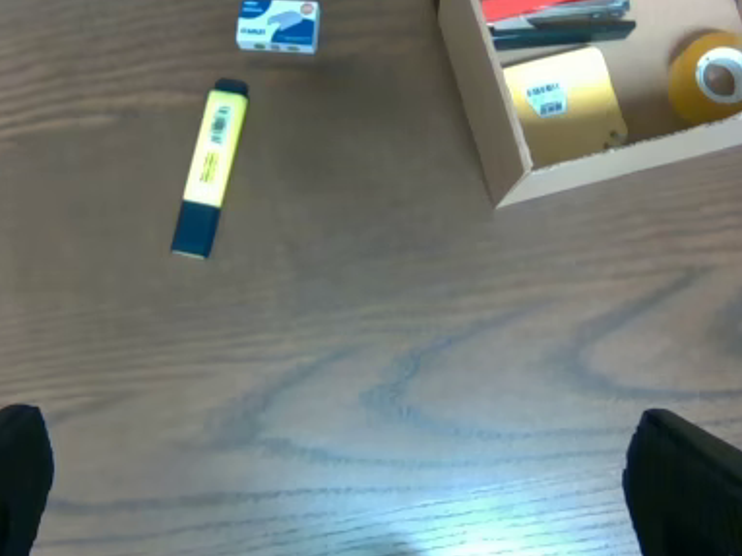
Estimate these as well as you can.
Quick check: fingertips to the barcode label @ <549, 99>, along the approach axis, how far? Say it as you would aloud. thirty-one centimetres
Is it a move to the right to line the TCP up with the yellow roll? yes
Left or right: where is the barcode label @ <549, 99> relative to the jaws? right
